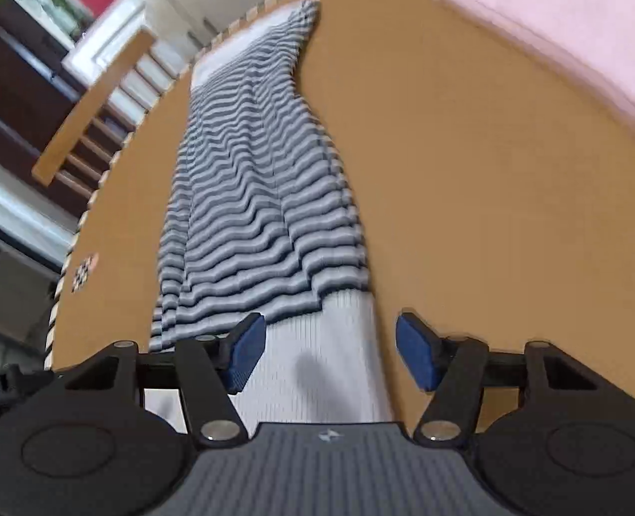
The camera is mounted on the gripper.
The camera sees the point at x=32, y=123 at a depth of 139.5 cm.
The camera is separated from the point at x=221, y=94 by 38.4 cm.
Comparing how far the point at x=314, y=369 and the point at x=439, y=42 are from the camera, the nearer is the point at x=314, y=369.
